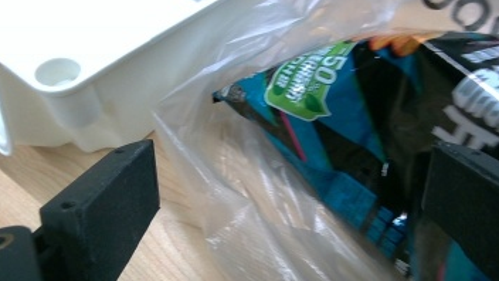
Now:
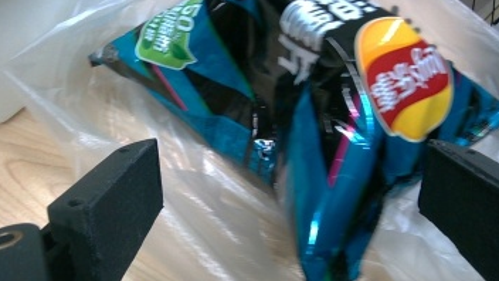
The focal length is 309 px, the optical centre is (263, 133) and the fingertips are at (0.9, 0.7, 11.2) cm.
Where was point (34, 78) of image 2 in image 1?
[171, 118]
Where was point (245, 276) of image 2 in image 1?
out of view
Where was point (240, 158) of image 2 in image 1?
[357, 221]
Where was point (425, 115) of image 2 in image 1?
out of view
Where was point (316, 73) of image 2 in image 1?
out of view
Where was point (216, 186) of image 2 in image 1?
[329, 250]
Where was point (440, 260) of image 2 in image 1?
out of view
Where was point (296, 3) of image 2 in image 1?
[479, 74]
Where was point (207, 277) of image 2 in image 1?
out of view
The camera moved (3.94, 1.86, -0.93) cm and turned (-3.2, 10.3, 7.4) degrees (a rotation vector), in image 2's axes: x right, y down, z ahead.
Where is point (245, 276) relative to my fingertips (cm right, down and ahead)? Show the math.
Same point in image 1: out of view, so can't triangulate
Estimated depth ≈ 16.2 cm
Right of the camera = (x − centre x) × depth / focal length = (245 − 263) × 16.2 / 309 = -0.9 cm
Down from the camera = (y − centre y) × depth / focal length = (276 − 133) × 16.2 / 309 = 7.5 cm
Offset = (right, down, depth) − fingertips = (-0.9, 7.5, 16.2) − (0.9, 0.7, 11.2) = (-1.8, 6.8, 5.0) cm
Between the fingers? no
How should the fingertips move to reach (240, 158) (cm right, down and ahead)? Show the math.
Same point in image 1: (357, 221)
Lens distortion: small
With the camera's turn undone = (357, 221) rotated by (3.2, -10.3, -7.4) degrees = (307, 191)
Disparity in x = 307 − 240 = 67 px
Pixels from centre = 307 − 263 = 44 px
Depth = (focal length × move right − pixels from centre × move ahead) / disparity = (309 × 3.94 − 44 × (-0.93)) / 67 = (1217.46 − (-40.92)) / 67 = 1258.38 / 67 = 18.8 cm
Right of the camera = (x − centre x) × depth / focal length = (240 − 263) × 18.8 / 309 = -1.4 cm
Down from the camera = (y − centre y) × depth / focal length = (158 − 133) × 18.8 / 309 = 1.5 cm
Offset = (right, down, depth) − fingertips = (-1.4, 1.5, 18.8) − (0.9, 0.7, 11.2) = (-2.3, 0.8, 7.6) cm
Between the fingers? no
